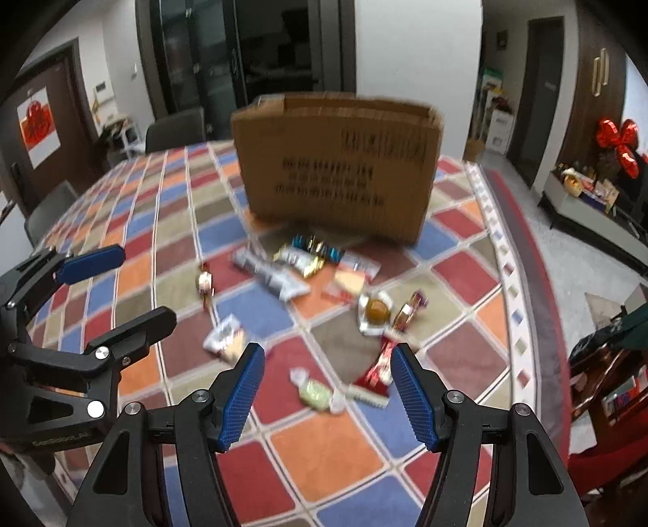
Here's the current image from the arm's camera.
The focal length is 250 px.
Relative to the camera, is point (427, 357) nearer than point (242, 80)? Answer yes or no.

yes

Find the distance between point (265, 490) and the camera.

13.7 centimetres

Distance of point (521, 254) from the lens?

27.6 centimetres

Compute the norm of the vector from point (393, 73) to point (427, 357).

126.0 centimetres

how far away is point (294, 385) from the camera in this shot

19.5 centimetres

Is point (362, 361) more in the foreground than point (393, 73)? Answer yes or no.

yes

